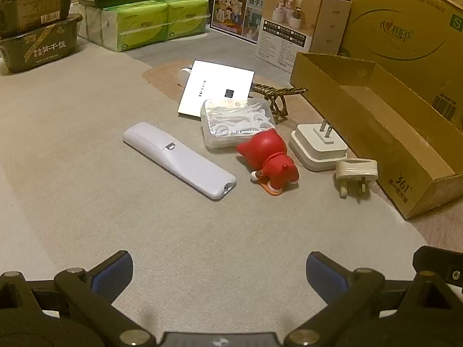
### With the red figurine as the goal, is the required motion of the white remote to the left or to the right in the image?
right

### With respect to the cardboard tray at (339, 87), is the red figurine on the right or the left as seen in the photo?
left

### The white card is fixed in place; which horizontal direction should the cardboard tray at (339, 87) be shifted to reach it?
left

### Looking through the camera, how would the white charger at (319, 147) have to move, left/right, up/down and forward/back, to end up at the white card at (211, 80)? Report lengths in centimeters. Round it.
left: 13, then up: 10, then forward: 6

